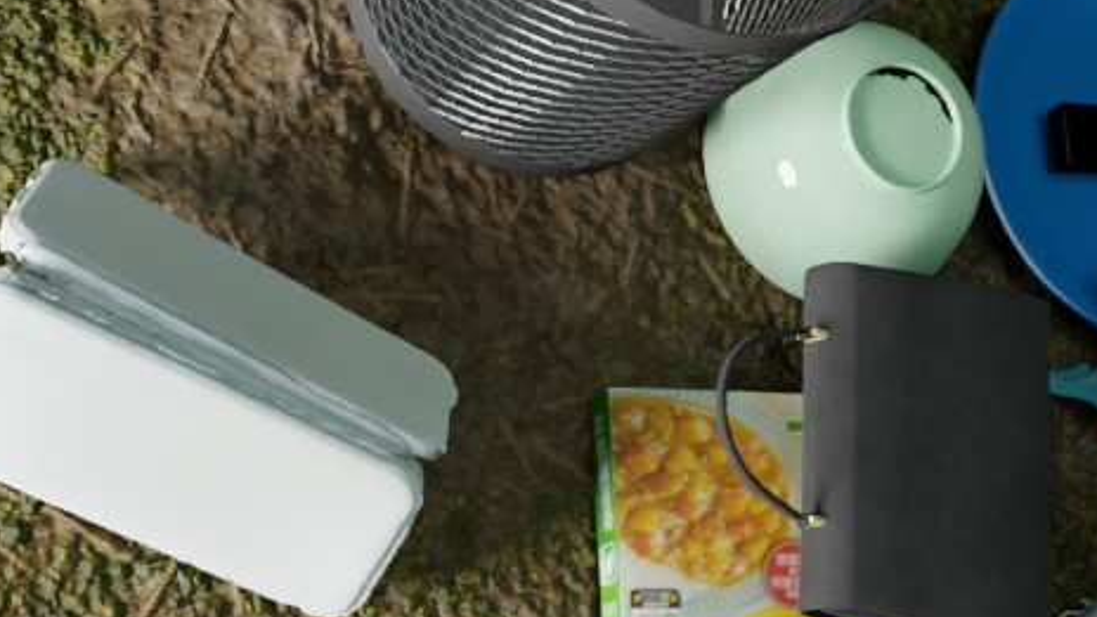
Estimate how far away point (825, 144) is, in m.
1.050
